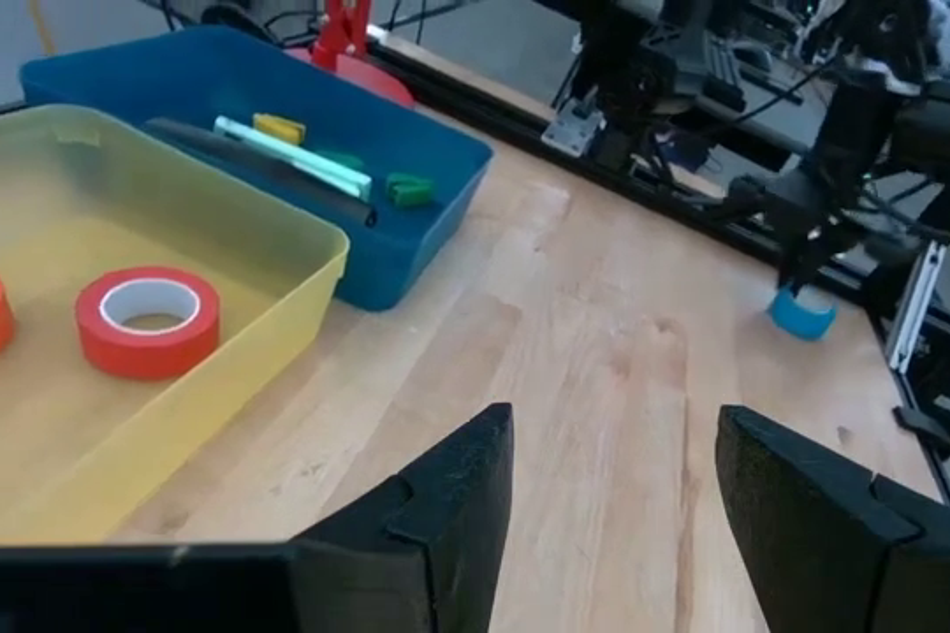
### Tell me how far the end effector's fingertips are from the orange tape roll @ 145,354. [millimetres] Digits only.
268

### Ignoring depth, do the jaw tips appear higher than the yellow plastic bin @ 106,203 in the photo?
no

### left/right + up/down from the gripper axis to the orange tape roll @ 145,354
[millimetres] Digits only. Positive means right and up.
(-212, -53)

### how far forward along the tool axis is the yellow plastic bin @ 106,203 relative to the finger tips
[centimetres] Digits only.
25.9

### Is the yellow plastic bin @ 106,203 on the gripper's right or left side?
left

